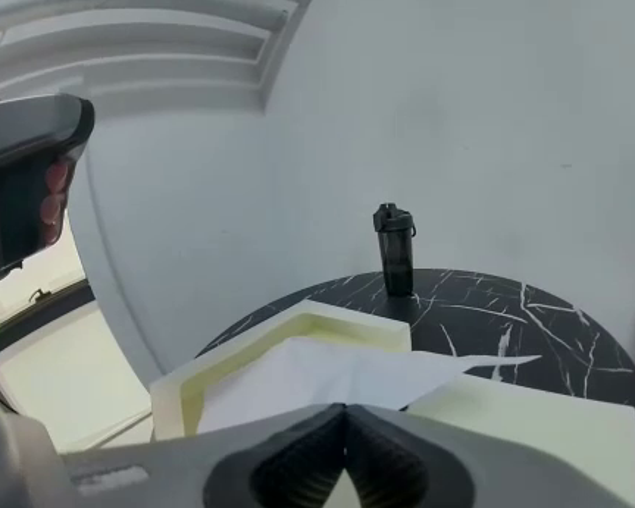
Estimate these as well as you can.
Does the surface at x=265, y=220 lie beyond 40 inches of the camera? yes
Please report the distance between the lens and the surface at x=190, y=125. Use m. 1.056 metres
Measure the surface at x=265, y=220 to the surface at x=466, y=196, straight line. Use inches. 41.0 inches
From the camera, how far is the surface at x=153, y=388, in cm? 25.8 centimetres
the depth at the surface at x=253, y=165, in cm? 128.6 centimetres
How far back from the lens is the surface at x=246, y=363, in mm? 324 millimetres
